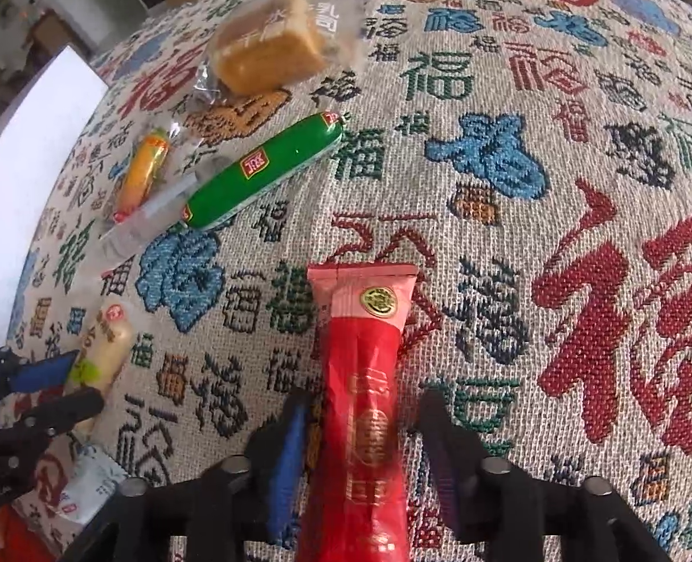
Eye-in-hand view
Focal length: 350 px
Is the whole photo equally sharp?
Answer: No, the image is a little soft overall, and the gripper parts at the bottom are blurry.
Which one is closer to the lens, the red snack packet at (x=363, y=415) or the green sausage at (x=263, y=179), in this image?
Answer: The red snack packet.
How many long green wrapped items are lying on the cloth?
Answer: There is one long green wrapped item on the cloth.
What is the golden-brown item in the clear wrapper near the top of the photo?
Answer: It looks like a piece of packaged bread or cake.
